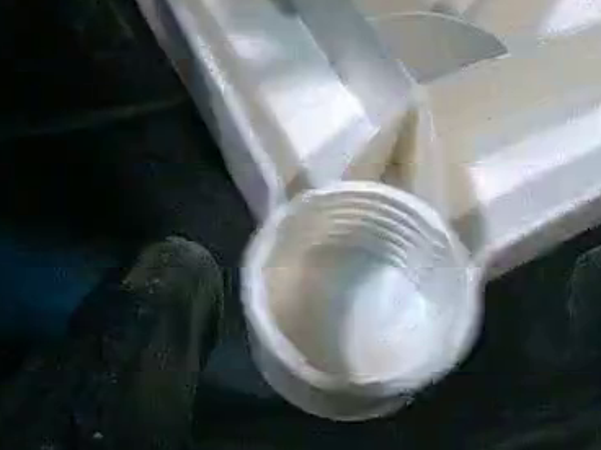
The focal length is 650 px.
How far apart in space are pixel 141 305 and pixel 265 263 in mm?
83

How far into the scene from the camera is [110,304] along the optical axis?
7.9 cm

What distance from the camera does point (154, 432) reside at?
0.077 metres

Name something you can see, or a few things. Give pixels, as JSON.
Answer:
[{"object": "threaded round corner socket", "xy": [358, 297]}]

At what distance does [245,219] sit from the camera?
21.5 centimetres

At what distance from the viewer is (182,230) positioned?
212mm

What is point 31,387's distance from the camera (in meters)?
0.068

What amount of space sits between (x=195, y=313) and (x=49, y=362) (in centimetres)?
2.2

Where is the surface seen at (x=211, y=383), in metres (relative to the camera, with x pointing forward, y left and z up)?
(0.190, 0.026, -0.046)

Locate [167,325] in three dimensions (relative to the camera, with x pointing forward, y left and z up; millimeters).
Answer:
(81, 16, -12)

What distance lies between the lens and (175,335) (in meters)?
0.083

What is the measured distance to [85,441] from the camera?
0.210 feet

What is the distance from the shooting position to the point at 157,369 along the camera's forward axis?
78mm

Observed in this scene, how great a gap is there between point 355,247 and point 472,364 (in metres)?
0.056
